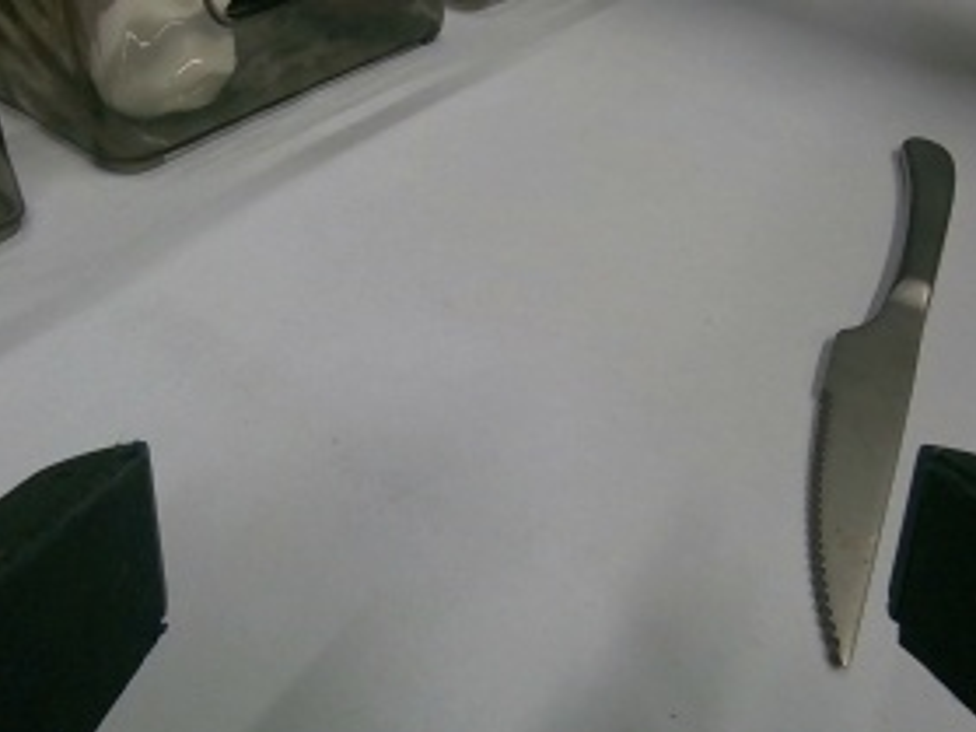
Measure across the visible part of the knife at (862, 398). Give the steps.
Physical span ≈ 2.2 cm
Opposite edges: (820, 389), (909, 409)
Apparent span = √((909 - 820)² + (409 - 389)²) = 91 px
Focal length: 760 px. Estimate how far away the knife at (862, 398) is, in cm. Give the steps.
Depth = focal length × physical span / apparent span = 760 × 2.2 / 91 = 18.4 cm
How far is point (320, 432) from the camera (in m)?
0.158
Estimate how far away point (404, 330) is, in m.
0.181
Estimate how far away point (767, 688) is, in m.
0.136
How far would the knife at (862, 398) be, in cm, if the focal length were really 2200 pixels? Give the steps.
Depth = focal length × physical span / apparent span = 2200 × 2.2 / 91 = 53.2 cm
